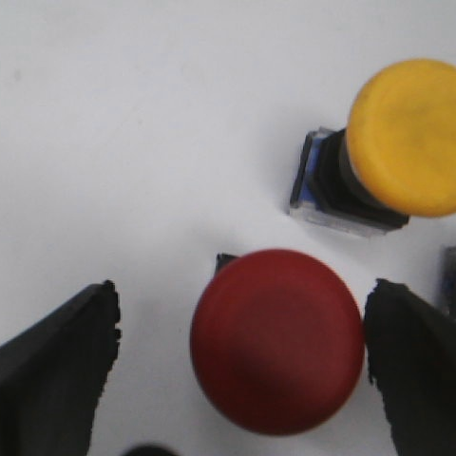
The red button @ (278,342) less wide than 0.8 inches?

No

